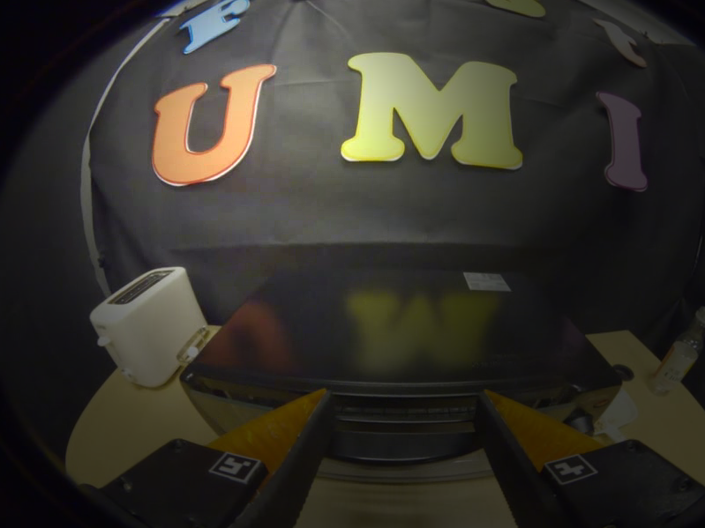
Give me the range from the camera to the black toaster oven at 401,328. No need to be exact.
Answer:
21 centimeters
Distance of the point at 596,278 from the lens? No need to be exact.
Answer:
49 centimeters
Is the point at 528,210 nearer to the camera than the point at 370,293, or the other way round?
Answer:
The point at 370,293
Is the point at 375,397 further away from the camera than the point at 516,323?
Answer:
No
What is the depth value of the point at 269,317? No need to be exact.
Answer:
24 centimeters
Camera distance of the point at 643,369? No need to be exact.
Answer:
27 centimeters
